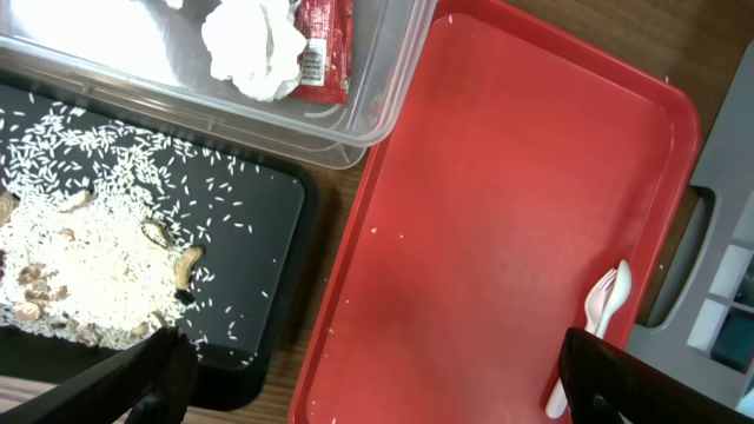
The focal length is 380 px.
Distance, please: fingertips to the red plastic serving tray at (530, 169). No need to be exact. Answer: approx 29 centimeters
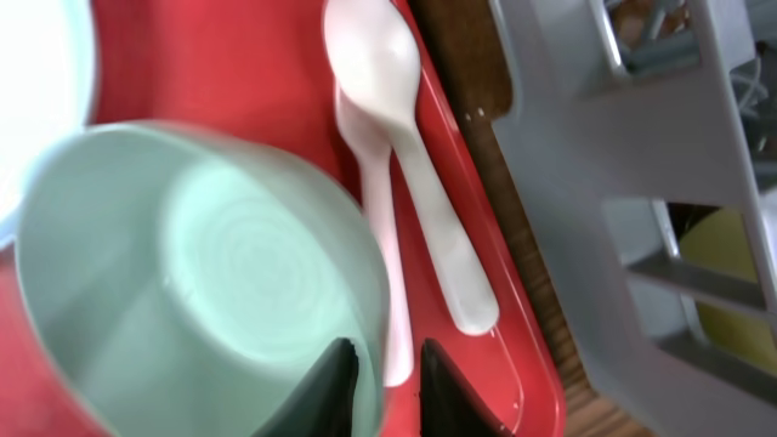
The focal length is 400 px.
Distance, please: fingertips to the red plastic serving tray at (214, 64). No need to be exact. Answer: approx 13 centimeters
